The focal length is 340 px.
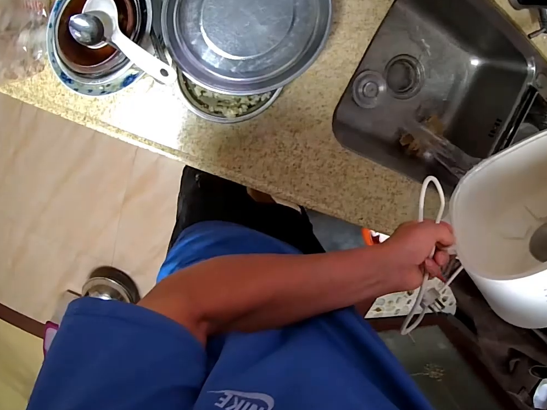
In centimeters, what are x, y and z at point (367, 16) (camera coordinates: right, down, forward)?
(12.9, -28.6, 44.0)

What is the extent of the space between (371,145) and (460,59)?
323 mm

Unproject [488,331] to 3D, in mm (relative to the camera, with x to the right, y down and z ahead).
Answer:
(545, 343, 714)

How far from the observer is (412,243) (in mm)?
350

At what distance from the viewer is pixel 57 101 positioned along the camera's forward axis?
0.443 m

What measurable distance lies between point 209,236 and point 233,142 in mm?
144

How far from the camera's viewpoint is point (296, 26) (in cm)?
39.6

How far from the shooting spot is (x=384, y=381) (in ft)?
0.884

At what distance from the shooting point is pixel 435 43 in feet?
2.205

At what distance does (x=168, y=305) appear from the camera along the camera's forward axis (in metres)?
0.286

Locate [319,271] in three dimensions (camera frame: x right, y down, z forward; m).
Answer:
(0.043, 0.065, 0.326)

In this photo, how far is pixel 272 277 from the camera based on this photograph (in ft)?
1.046

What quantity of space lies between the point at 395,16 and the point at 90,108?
0.639 metres

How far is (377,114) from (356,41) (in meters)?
0.293

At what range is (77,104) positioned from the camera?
1.472 ft

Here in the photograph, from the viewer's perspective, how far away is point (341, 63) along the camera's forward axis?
0.470 metres
